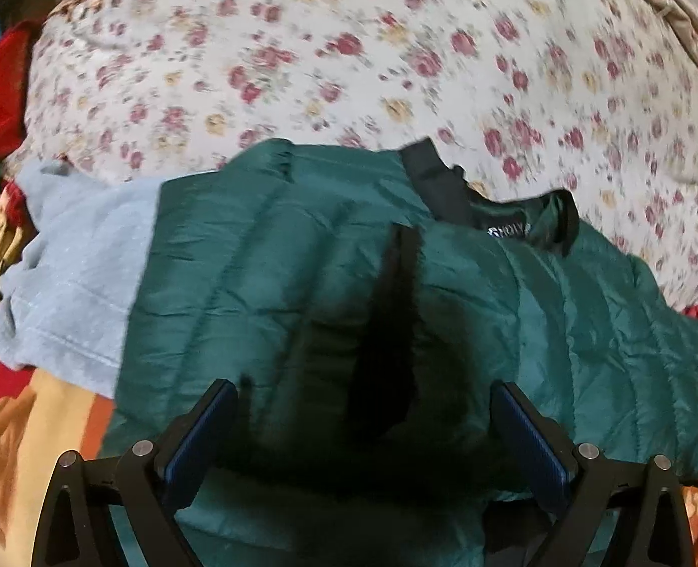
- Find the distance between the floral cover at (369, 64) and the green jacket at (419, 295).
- roughly 0.230 meters
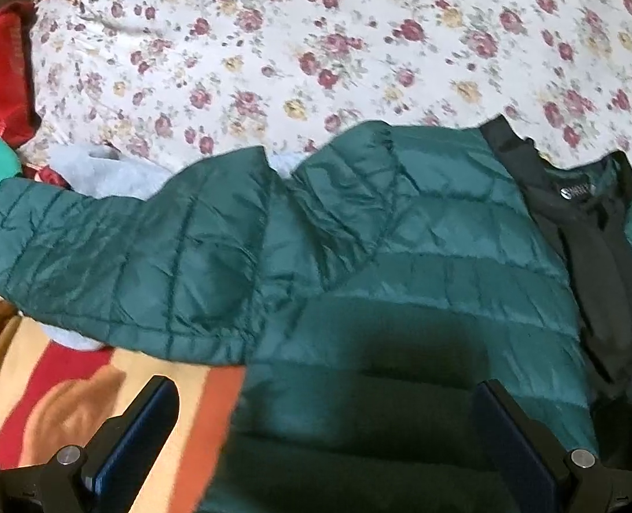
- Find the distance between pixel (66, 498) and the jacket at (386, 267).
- roughly 0.220 meters
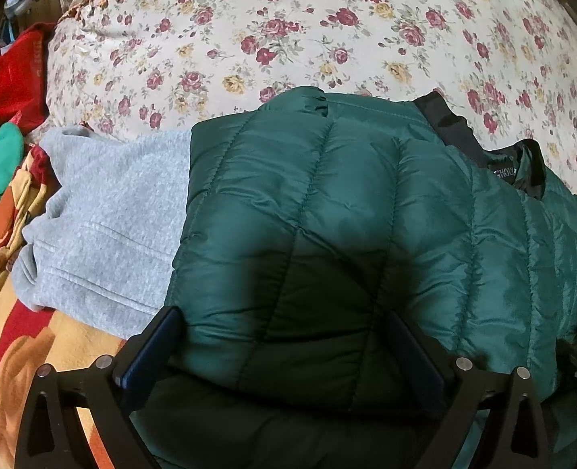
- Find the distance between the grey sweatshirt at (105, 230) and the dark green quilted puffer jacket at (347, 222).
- roughly 0.167 meters
